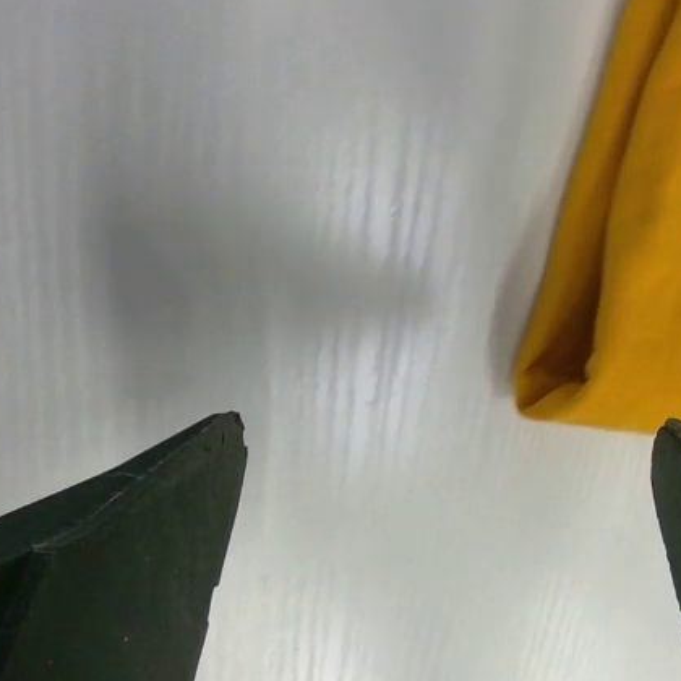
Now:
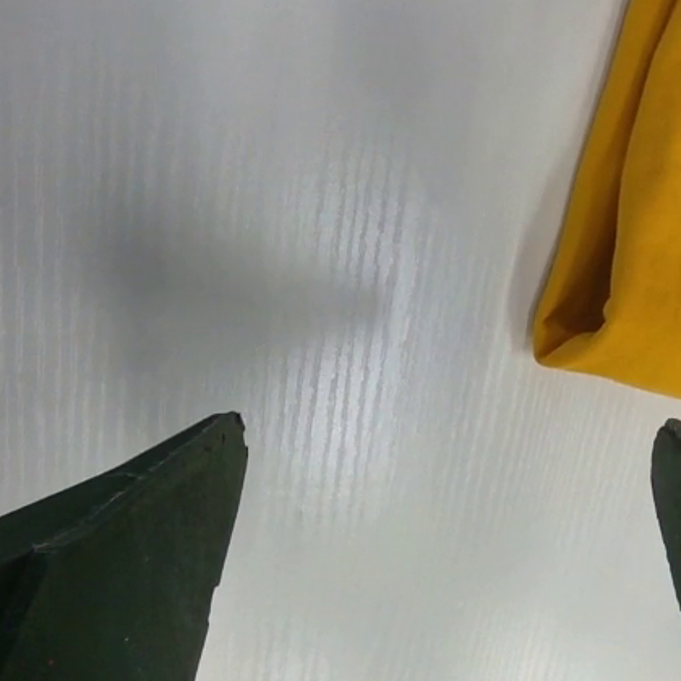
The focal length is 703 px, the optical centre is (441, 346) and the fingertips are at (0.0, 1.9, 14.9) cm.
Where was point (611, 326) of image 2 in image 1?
[597, 384]
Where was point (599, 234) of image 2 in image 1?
[583, 284]
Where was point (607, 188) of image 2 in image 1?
[592, 233]
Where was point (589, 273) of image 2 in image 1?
[575, 319]
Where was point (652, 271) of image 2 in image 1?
[641, 323]
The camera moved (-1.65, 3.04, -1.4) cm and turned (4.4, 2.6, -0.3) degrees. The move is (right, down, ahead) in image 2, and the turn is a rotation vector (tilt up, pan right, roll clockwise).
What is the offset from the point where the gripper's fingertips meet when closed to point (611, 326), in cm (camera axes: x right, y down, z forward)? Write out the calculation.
Same point in image 1: (597, 384)
Lens distortion: small
With the camera's turn undone = (597, 384) rotated by (-4.4, -2.6, 0.3) degrees = (564, 439)
Disparity in y = 439 - 326 = 113 px
Pixels from centre = 439 - 346 = 93 px
Depth = (focal length × move down - pixels from centre × move ahead) / disparity = (703 × 3.04 - 93 × (-1.4)) / 113 = (2137.12 - (-130.2)) / 113 = 2267.32 / 113 = 20.1 cm
Right of the camera = (x - centre x) × depth / focal length = (611 - 441) × 20.1 / 703 = 4.9 cm
Down from the camera = (y - centre y) × depth / focal length = (326 - 346) × 20.1 / 703 = -0.6 cm
From the fingertips = (right, down, depth) - fingertips = (4.9, -0.6, 20.1) - (0.0, 1.9, 14.9) = (4.9, -2.5, 5.2) cm
Would closing now pinch that exact spot? no
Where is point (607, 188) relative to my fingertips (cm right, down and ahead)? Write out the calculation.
Same point in image 1: (592, 233)
Lens distortion: small
With the camera's turn undone = (592, 233) rotated by (-4.4, -2.6, 0.3) degrees = (558, 289)
Disparity in y = 289 - 188 = 101 px
Pixels from centre = 289 - 346 = -57 px
Depth = (focal length × move down - pixels from centre × move ahead) / disparity = (703 × 3.04 - (-57) × (-1.4)) / 101 = (2137.12 - 79.8) / 101 = 2057.32 / 101 = 20.4 cm
Right of the camera = (x - centre x) × depth / focal length = (607 - 441) × 20.4 / 703 = 4.8 cm
Down from the camera = (y - centre y) × depth / focal length = (188 - 346) × 20.4 / 703 = -4.6 cm
From the fingertips = (right, down, depth) - fingertips = (4.8, -4.6, 20.4) - (0.0, 1.9, 14.9) = (4.8, -6.5, 5.5) cm
Would closing now pinch that exact spot? no
